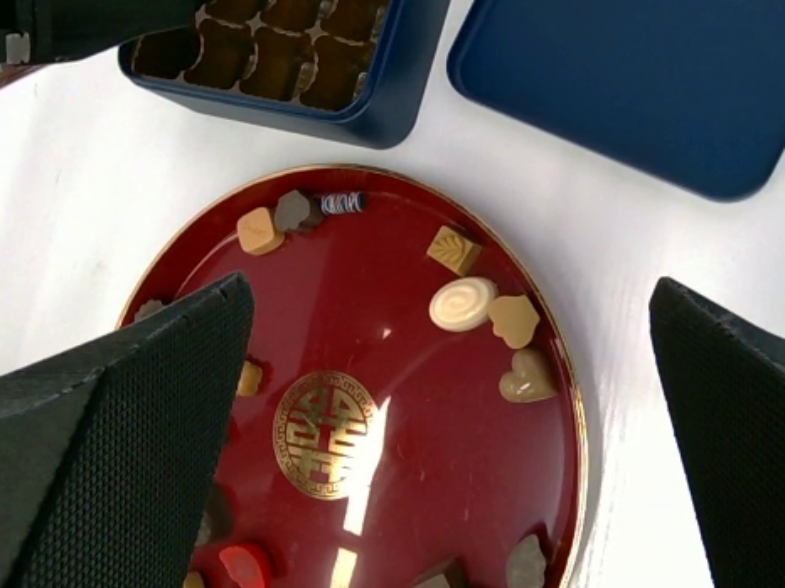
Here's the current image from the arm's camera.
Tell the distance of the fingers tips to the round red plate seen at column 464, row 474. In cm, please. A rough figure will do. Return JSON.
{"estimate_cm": 22}
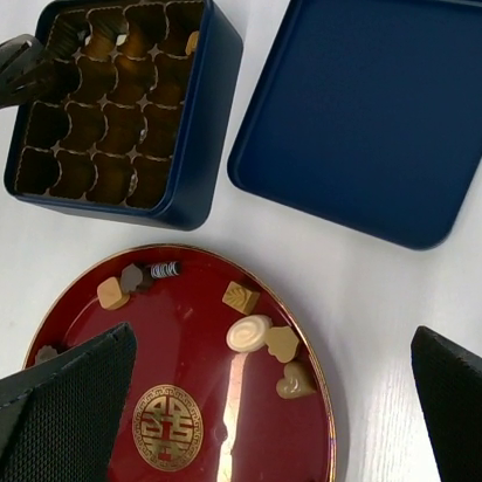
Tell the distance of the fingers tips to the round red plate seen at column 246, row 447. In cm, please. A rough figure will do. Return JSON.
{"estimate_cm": 23}
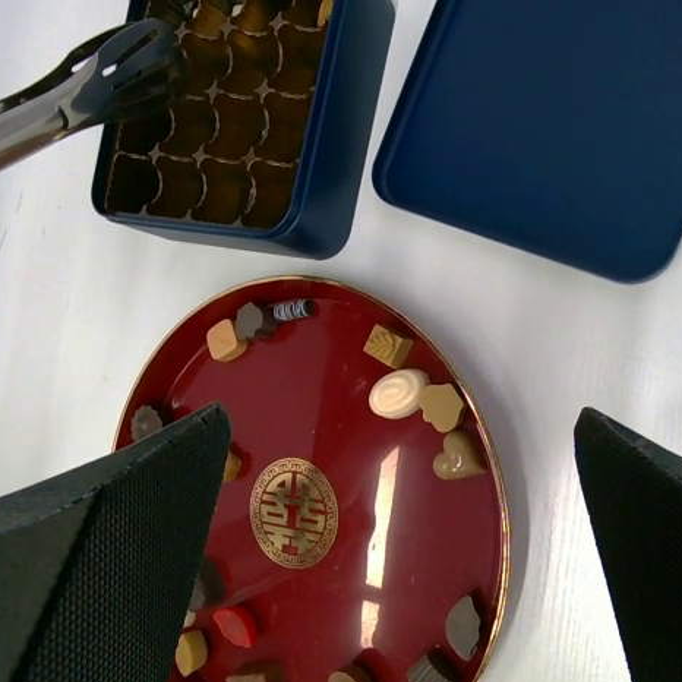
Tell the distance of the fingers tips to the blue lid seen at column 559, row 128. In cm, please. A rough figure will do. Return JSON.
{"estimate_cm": 24}
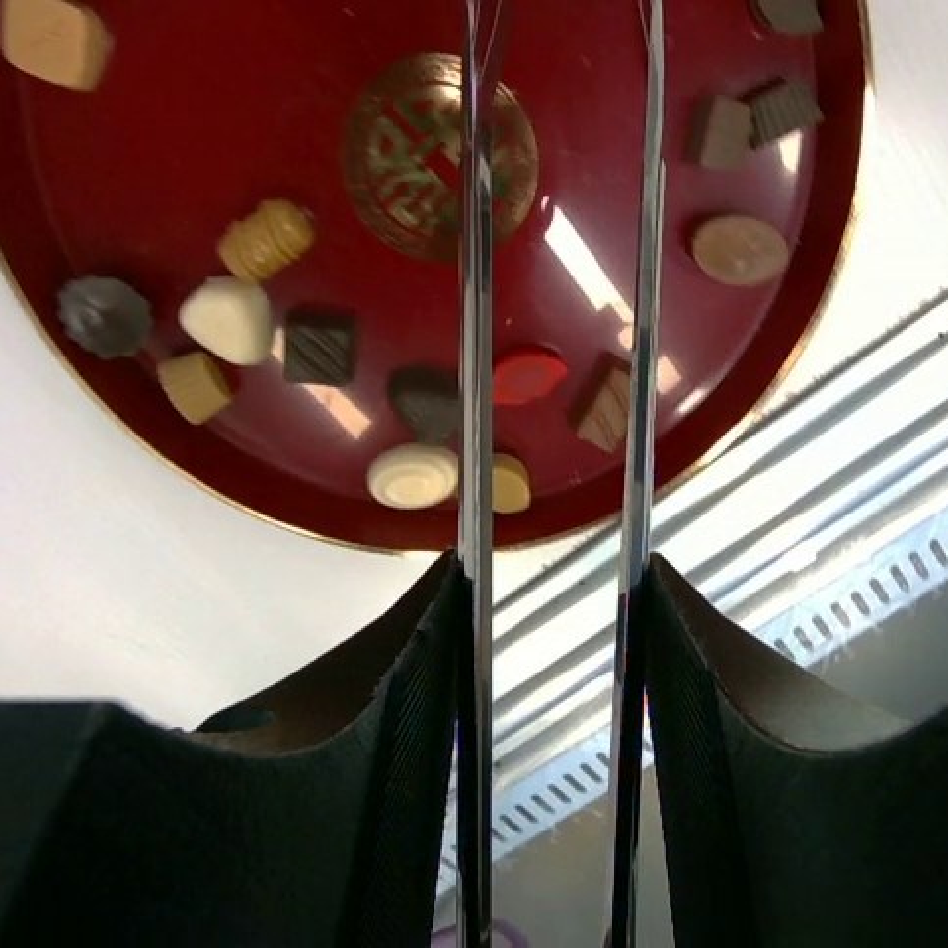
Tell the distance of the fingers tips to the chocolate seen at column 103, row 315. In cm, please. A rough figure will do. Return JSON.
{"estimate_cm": 21}
